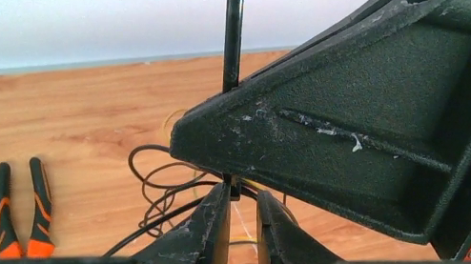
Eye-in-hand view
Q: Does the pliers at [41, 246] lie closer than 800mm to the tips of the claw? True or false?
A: True
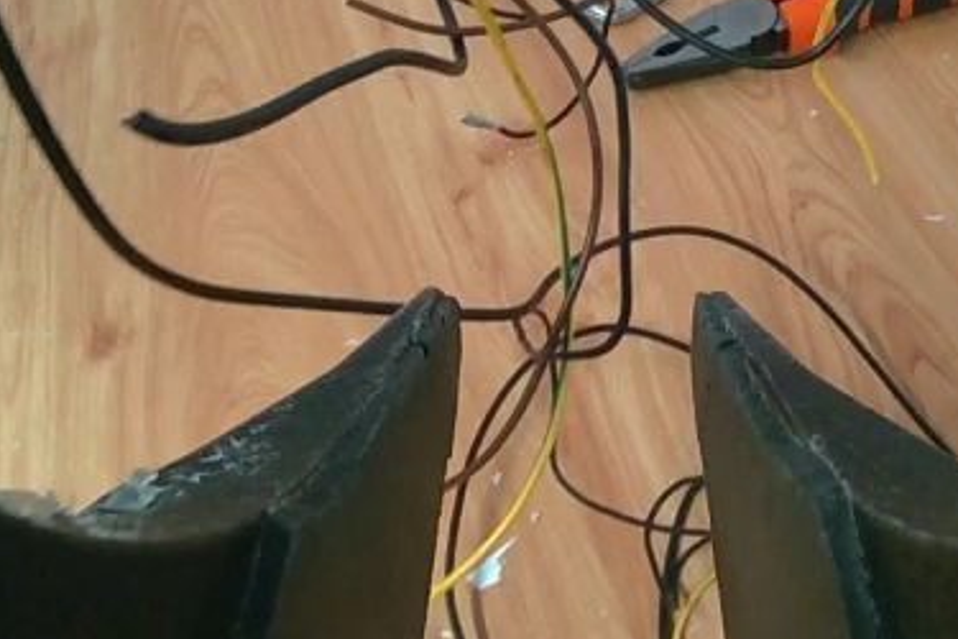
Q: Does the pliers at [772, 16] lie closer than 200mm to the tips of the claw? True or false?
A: False
